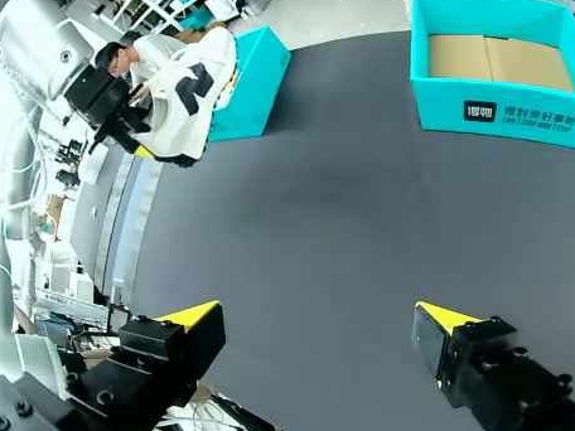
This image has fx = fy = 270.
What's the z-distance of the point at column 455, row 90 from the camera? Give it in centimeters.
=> 30.3 cm.
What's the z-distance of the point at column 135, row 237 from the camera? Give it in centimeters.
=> 93.7 cm.
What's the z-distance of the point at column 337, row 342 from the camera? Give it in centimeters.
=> 42.5 cm.
